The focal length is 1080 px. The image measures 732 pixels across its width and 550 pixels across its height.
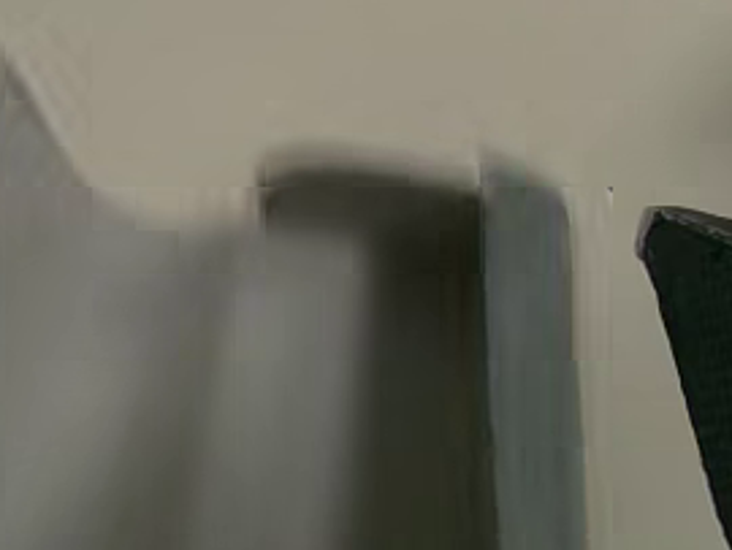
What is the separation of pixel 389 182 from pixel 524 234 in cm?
2.9

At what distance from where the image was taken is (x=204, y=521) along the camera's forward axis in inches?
7.04

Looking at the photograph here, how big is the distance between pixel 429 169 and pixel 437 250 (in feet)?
0.07

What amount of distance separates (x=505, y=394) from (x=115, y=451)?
68 millimetres

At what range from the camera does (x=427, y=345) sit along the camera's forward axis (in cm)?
20.1

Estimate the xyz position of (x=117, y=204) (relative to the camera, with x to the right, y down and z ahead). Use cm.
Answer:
(-5.1, -1.4, 21.7)

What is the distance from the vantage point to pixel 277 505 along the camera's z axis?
0.18 meters

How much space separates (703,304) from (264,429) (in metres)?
0.10

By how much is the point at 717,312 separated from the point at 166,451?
0.11 meters

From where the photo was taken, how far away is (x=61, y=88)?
23.8 centimetres

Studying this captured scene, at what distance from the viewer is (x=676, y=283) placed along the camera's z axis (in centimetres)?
10.5

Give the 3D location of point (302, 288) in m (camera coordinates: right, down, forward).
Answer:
(-0.013, 0.002, 0.208)

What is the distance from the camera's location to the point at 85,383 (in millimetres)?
193

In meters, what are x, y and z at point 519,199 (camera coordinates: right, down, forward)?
(0.030, -0.016, 0.223)

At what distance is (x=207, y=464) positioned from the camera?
7.29 inches

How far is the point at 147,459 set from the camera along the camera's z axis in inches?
7.29

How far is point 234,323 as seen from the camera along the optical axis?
0.665ft
